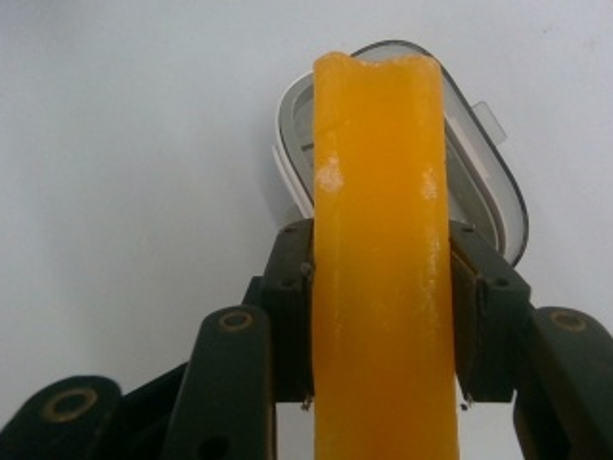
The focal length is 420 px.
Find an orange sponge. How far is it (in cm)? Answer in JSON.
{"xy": [380, 250], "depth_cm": 8.6}
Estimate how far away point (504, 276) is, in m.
0.08
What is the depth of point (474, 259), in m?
0.08
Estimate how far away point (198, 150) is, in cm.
23.0
